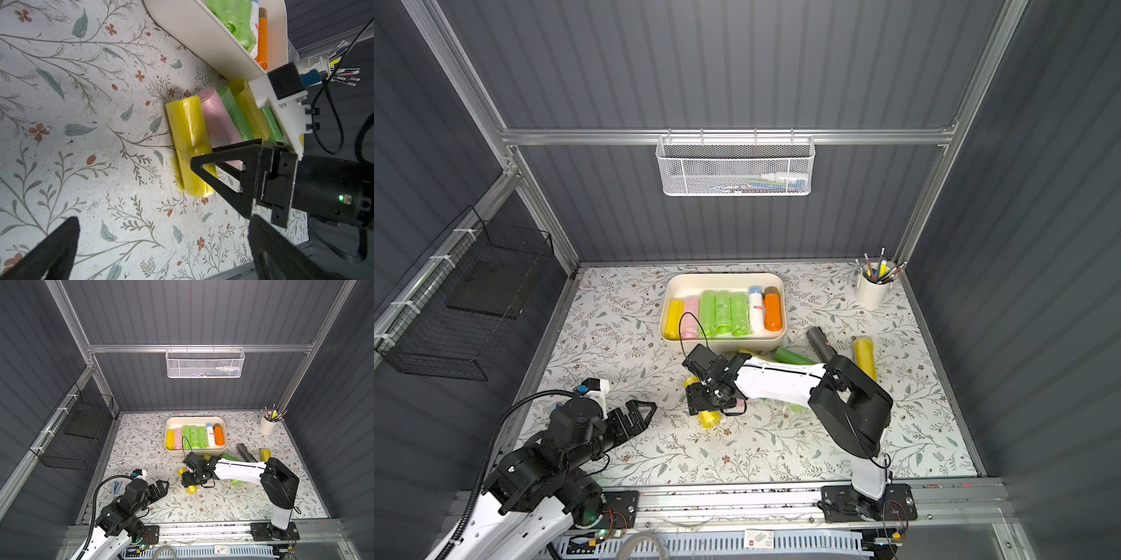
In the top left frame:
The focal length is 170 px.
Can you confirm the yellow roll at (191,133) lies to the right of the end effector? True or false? True.
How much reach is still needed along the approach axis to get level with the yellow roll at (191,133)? About 13.4 centimeters.
